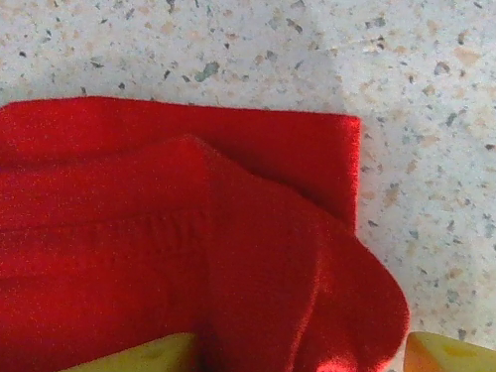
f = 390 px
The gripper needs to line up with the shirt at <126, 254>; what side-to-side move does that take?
4.7 cm left

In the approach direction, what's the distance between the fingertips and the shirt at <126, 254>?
2.0 cm

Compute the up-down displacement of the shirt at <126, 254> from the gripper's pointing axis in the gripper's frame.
1.5 cm up

